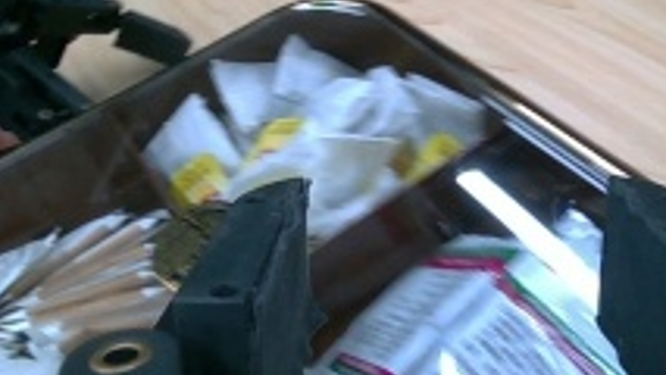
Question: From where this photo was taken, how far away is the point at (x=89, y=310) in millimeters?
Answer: 248 mm

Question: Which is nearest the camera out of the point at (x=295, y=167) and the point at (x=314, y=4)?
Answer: the point at (x=295, y=167)

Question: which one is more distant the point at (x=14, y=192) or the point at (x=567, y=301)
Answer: the point at (x=14, y=192)

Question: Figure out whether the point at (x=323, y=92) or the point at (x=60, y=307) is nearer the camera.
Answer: the point at (x=60, y=307)

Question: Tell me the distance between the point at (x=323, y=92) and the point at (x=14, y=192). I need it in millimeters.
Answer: 142 mm

